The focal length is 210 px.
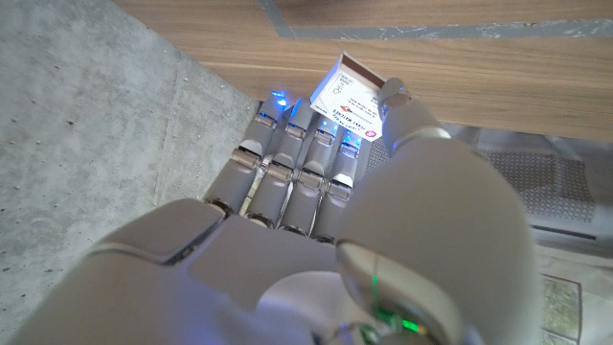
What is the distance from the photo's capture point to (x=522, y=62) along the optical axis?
217 mm

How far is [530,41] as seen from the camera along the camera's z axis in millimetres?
190

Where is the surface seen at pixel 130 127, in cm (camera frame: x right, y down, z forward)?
(-27.6, -7.4, 32.7)

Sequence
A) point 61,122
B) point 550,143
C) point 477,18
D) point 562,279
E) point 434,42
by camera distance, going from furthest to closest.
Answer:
point 550,143 > point 562,279 > point 61,122 > point 434,42 > point 477,18

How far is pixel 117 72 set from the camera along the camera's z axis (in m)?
0.300

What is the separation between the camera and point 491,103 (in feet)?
1.020

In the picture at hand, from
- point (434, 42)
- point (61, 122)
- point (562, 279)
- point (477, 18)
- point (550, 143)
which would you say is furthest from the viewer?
point (550, 143)

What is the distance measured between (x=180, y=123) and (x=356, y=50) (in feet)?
1.092

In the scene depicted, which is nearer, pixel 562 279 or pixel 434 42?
pixel 434 42

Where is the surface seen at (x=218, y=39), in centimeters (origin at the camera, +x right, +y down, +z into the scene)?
(-13.2, -18.7, 30.7)

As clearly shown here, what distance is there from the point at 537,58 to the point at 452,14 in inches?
4.17

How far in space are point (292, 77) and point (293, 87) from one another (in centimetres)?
4.4

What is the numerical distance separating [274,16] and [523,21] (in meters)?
0.227

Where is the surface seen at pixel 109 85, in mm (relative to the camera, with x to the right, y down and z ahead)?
(-278, -121, 295)

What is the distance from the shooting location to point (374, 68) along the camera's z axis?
29.1 centimetres

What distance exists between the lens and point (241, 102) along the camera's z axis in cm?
53.4

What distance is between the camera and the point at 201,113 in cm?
43.4

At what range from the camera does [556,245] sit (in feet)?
1.091

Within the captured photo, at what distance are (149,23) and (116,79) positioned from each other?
0.289ft

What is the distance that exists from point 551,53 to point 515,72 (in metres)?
0.037

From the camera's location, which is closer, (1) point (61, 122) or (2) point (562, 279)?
(1) point (61, 122)

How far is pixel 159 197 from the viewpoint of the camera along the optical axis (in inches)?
15.33

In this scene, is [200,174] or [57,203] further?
[200,174]
